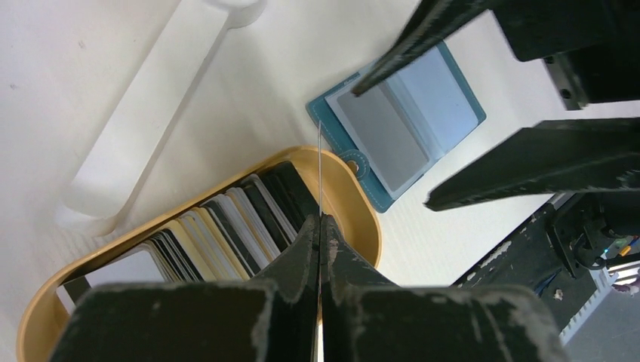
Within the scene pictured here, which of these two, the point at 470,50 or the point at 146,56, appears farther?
the point at 470,50

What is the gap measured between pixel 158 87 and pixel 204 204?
7.7 centimetres

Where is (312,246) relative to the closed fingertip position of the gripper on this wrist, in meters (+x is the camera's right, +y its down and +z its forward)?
(-0.002, 0.002, -0.046)

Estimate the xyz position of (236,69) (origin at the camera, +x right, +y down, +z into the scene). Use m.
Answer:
(-0.064, -0.081, 0.233)

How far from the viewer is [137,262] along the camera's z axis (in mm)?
156

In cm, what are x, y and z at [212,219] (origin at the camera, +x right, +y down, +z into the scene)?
(-6.4, 2.1, 18.6)

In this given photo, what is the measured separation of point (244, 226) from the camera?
19.3cm

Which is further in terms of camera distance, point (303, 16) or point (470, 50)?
point (470, 50)

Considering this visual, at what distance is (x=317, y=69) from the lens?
0.258 meters

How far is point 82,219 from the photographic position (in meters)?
0.164

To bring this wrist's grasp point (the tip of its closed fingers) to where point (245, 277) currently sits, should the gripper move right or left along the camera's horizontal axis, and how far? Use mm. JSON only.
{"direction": "left", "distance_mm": 44}

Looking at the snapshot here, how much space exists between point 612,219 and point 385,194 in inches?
10.97

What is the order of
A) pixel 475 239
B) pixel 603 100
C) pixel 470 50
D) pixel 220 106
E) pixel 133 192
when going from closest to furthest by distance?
pixel 603 100 < pixel 133 192 < pixel 220 106 < pixel 475 239 < pixel 470 50

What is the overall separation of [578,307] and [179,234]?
0.400m

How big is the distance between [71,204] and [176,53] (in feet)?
0.345

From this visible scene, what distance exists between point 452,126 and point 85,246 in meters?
0.288

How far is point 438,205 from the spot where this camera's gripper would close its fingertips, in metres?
0.057

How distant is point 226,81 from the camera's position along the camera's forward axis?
23.0cm

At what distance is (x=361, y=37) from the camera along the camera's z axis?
278mm

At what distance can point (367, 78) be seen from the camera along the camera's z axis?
13.9 centimetres

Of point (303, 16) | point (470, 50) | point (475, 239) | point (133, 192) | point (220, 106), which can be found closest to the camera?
point (133, 192)

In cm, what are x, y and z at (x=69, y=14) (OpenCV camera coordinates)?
(-15.7, -10.2, 19.8)

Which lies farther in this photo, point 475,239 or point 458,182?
point 475,239

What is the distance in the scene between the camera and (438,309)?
0.032 meters

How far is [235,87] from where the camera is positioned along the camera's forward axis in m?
0.232

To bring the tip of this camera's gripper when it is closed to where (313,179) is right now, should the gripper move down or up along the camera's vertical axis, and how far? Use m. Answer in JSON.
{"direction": "up", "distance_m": 0.020}

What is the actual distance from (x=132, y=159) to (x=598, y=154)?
8.65 inches
